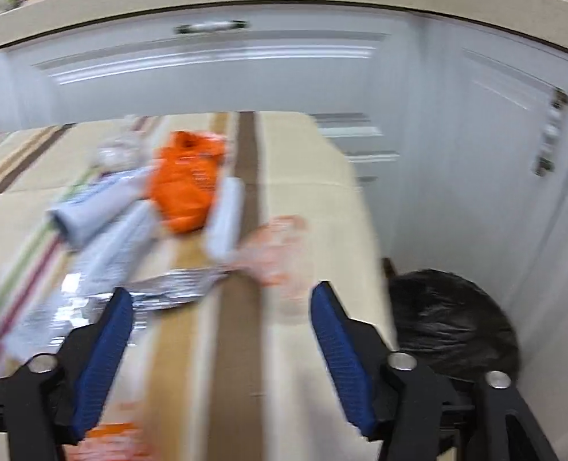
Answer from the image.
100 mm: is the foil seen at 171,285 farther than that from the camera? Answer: yes
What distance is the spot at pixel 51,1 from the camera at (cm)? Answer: about 38.9 cm
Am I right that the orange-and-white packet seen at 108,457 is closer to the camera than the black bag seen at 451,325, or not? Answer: yes
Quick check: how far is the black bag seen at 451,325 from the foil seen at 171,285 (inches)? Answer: about 19.4 in
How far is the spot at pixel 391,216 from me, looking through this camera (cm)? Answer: about 84.6 cm
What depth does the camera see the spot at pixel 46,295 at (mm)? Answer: about 191 mm
